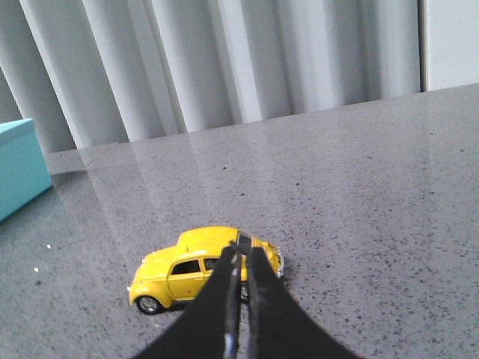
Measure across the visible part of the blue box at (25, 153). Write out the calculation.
Physical span ≈ 11.4 cm
Edge pixels: (25, 120), (25, 203)
Apparent span = 203 − 120 = 83 px
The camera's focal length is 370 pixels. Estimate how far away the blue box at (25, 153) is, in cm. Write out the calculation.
Depth = focal length × physical span / apparent span = 370 × 11.4 / 83 = 50.8 cm
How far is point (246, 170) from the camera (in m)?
0.45
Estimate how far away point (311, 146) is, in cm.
48.3
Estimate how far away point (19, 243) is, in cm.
40.1
